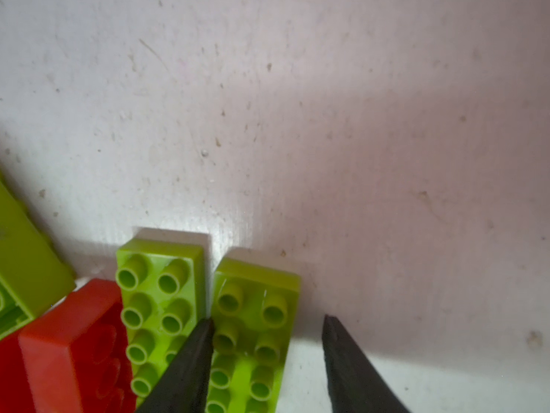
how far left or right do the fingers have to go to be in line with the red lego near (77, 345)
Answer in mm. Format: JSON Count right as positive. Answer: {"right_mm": -63}
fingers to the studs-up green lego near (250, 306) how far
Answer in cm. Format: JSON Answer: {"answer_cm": 1.3}
